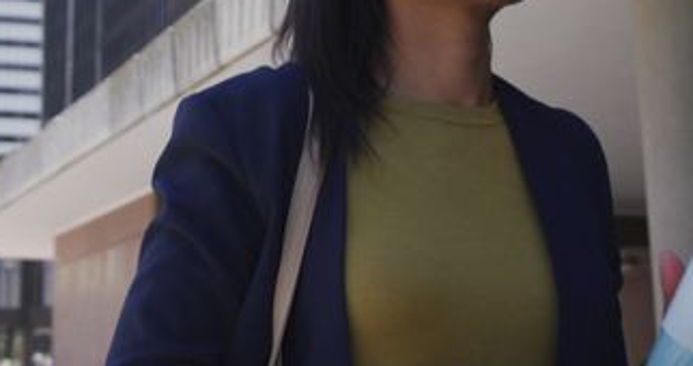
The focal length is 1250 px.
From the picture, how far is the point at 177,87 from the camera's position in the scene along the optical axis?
1113 cm

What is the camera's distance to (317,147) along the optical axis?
155 centimetres

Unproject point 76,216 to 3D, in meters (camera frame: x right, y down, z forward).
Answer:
(-4.03, 0.51, 18.49)

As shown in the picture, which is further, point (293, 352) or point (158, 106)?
point (158, 106)

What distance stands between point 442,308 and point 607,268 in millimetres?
366

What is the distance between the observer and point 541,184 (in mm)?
1694

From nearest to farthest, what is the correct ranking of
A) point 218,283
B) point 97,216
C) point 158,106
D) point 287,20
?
1. point 218,283
2. point 287,20
3. point 158,106
4. point 97,216

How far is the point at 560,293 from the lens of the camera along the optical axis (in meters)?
1.60

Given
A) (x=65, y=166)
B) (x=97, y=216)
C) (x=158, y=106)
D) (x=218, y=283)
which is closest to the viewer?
(x=218, y=283)

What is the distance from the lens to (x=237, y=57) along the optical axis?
985 centimetres

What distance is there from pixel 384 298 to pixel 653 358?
12.2 inches

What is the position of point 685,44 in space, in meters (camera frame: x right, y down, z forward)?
(2.15, -0.89, 8.26)

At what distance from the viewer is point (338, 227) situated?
1.48 meters

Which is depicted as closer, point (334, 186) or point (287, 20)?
point (334, 186)

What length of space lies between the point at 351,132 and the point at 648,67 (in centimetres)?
721

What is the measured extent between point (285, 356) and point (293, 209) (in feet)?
0.56

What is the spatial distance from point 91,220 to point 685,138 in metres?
11.6

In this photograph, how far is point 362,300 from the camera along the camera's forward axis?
1.44 metres

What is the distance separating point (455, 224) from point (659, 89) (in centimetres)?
710

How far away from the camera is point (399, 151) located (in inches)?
62.9

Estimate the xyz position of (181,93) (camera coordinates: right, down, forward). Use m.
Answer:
(-1.48, -0.80, 11.21)

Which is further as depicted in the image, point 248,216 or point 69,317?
point 69,317

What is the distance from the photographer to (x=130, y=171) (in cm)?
1504
